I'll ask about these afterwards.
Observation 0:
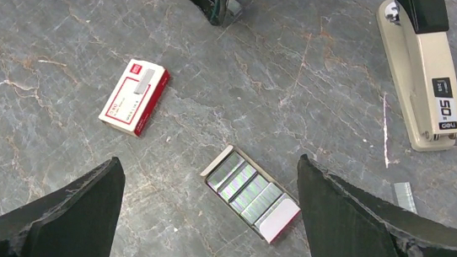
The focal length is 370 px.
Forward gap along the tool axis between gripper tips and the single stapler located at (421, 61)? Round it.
Close to 0.14 metres.
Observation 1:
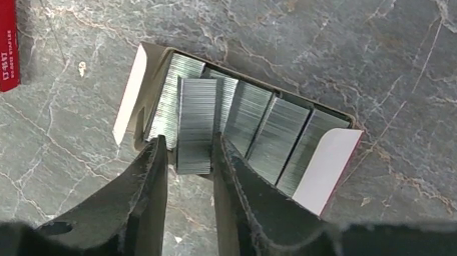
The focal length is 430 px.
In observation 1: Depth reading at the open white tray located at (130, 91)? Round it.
The camera is 0.15 metres from the open white tray located at (130, 91).
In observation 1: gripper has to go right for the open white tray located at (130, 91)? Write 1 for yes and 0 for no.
0
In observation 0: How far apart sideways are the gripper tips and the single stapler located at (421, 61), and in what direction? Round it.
Roughly 0.16 metres right for the single stapler located at (421, 61).
